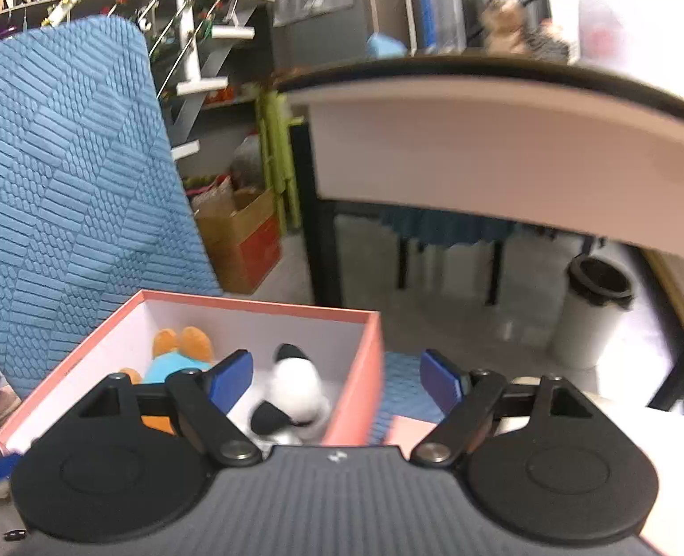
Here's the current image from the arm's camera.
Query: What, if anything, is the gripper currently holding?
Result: Nothing
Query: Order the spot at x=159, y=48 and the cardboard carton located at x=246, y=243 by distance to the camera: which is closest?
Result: The spot at x=159, y=48 is nearer the lens.
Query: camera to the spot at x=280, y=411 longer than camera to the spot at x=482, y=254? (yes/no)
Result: no
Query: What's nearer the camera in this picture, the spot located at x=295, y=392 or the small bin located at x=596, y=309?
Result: The spot located at x=295, y=392 is closer.
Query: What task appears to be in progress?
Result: Handling plush toys at a box
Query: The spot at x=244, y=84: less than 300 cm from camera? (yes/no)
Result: yes
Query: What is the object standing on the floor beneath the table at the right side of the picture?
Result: It is a white waste bin with a black rim.
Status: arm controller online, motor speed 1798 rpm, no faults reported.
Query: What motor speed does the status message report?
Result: The reported motor speed is 1798 rpm.
